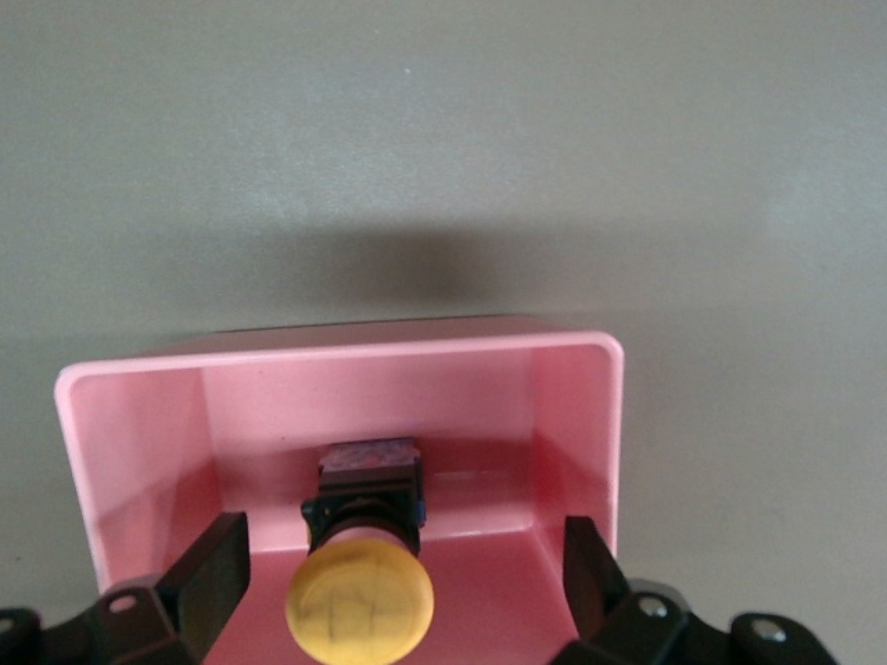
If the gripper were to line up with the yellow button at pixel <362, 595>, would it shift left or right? left
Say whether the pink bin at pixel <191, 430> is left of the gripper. yes
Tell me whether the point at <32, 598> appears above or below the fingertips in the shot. below
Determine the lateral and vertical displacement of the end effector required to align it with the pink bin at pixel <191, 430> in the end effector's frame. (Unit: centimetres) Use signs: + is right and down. (-8.0, -2.3)
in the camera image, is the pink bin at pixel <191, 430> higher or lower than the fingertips higher
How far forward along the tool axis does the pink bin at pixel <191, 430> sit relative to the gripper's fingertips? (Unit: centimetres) 2.9
